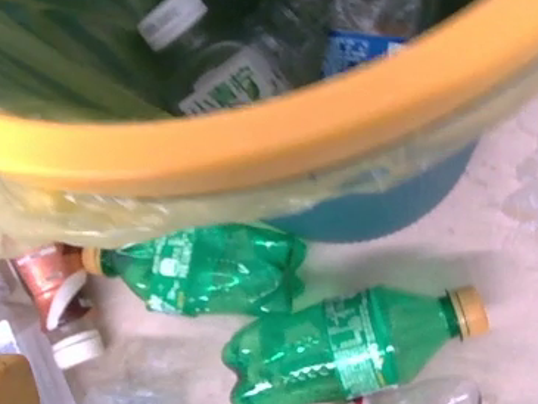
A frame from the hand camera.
If this photo were rotated a quarter turn counterclockwise, would the white cap located at (182, 9) end up below or above the bottle located at (351, 347)?
Answer: Below
If a robot wrongly reported which side of the bottle located at (351, 347) the white cap located at (182, 9) is on, what did it report, left or right?
Answer: Right
Which would be less likely to stick out past the edges of a small coaster if placed on it, the bottle located at (351, 347) or the white cap located at (182, 9)?
Answer: The white cap
Would recording the width of the bottle located at (351, 347) in place of the width of the white cap located at (182, 9) underestimate or overestimate the true width of the white cap located at (182, 9)?
Answer: Overestimate
